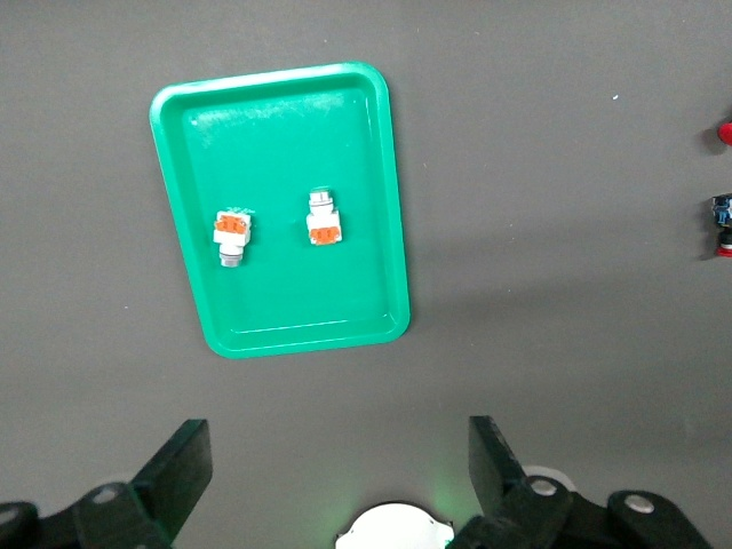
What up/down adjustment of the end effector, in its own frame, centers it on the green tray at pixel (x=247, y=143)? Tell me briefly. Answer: About 19.1 centimeters up.
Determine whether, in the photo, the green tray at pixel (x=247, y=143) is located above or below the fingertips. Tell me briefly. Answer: In the photo, the green tray at pixel (x=247, y=143) is above the fingertips.
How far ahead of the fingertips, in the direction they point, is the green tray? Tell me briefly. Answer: 37.6 centimeters more.
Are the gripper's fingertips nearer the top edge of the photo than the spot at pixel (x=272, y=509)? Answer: Yes.
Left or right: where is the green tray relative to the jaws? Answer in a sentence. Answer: Pretty sure it's left.
